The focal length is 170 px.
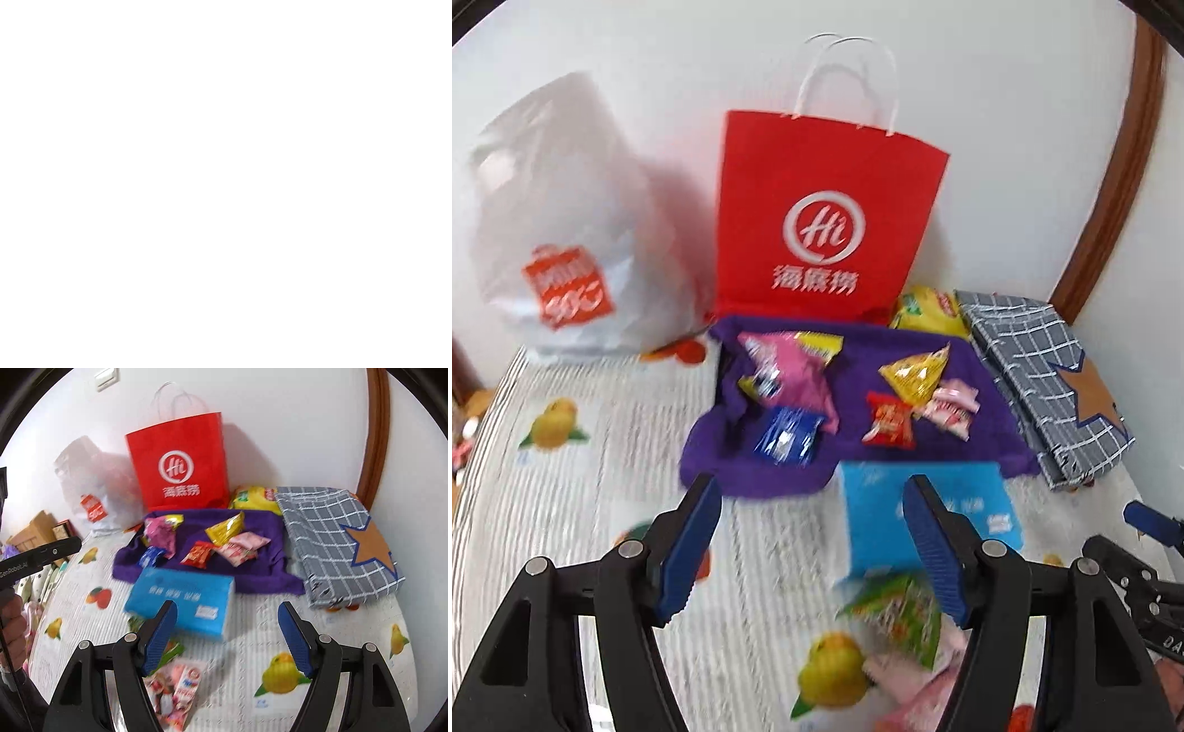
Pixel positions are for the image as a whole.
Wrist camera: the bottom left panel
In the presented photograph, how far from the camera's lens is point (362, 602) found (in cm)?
22.9

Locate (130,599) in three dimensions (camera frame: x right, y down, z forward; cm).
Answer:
(-14.3, 6.1, 22.3)

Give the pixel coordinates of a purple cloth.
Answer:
(260, 575)

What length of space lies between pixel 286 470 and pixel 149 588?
1.527 ft

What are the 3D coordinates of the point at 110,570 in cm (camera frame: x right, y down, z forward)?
(-27.7, 2.9, 34.3)

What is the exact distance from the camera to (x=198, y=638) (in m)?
0.23

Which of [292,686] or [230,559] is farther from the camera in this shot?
[230,559]

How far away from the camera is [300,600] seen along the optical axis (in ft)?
0.87

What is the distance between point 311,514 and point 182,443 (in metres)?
0.34

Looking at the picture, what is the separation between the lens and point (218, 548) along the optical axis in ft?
1.10

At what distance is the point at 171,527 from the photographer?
0.35m

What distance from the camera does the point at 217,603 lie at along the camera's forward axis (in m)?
0.21

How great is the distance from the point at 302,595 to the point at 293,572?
0.06 m

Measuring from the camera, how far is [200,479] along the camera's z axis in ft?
1.19

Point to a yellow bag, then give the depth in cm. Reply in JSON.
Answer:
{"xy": [255, 498], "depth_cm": 42.2}

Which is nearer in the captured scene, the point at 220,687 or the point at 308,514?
the point at 220,687

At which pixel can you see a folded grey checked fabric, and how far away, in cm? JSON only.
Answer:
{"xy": [331, 542], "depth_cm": 32.1}

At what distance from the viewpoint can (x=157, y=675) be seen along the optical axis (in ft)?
0.57

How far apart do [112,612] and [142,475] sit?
0.32m

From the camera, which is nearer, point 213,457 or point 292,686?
point 292,686

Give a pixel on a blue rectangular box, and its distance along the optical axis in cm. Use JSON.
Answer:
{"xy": [185, 606], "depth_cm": 21.1}
